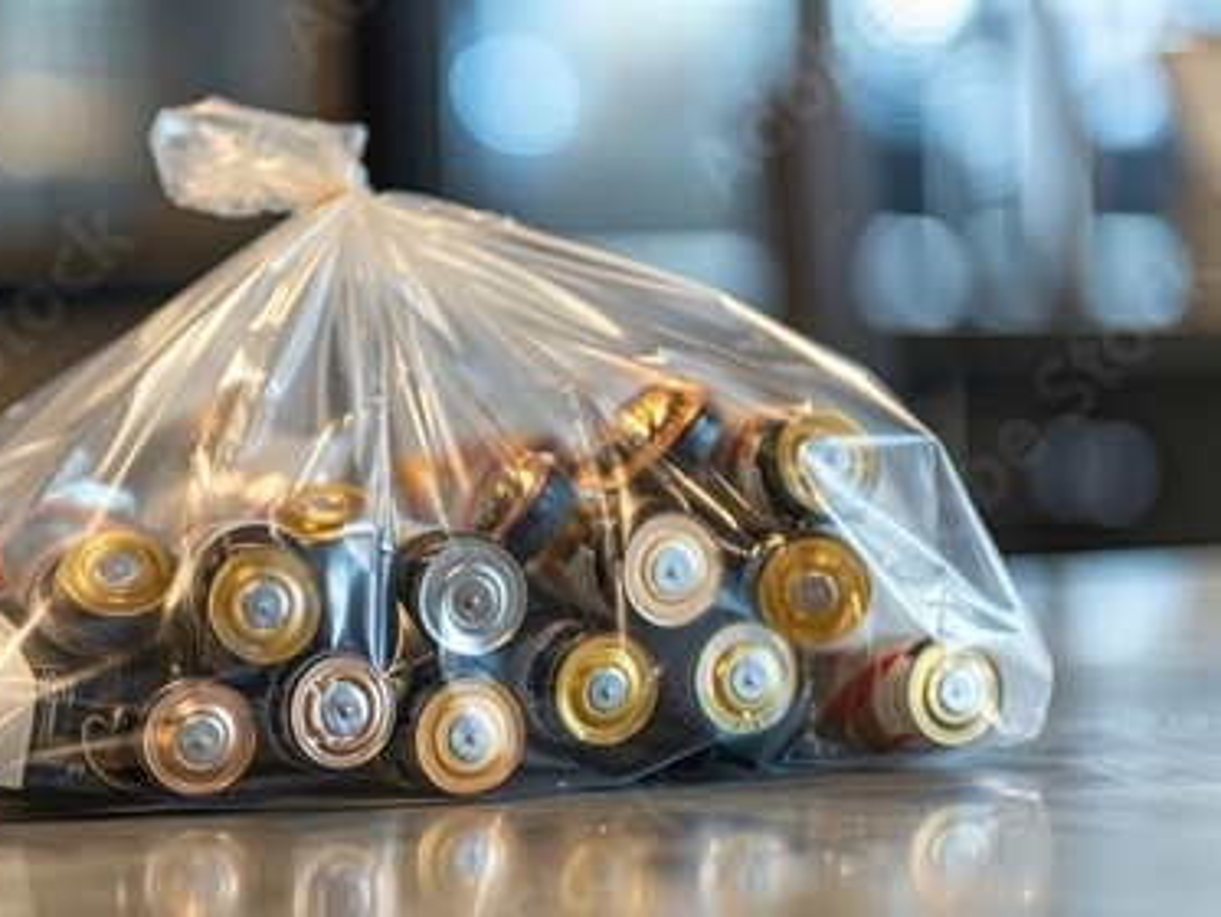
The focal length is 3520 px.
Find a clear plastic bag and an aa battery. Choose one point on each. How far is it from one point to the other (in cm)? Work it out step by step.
Clear plastic bag: at (423, 532), depth ≈ 44.2 cm
Aa battery: at (914, 699), depth ≈ 45.3 cm
Gap across the image ≈ 6.7 cm
Depth gap = 45.3 − 44.2 = 1.1 cm
Straight-line distance = √(gap across the image² + depth gap²) = √(6.7² + 1.1²) = 6.8 cm
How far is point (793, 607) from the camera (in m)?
0.445
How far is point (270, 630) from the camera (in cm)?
42.1
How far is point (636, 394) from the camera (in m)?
0.470
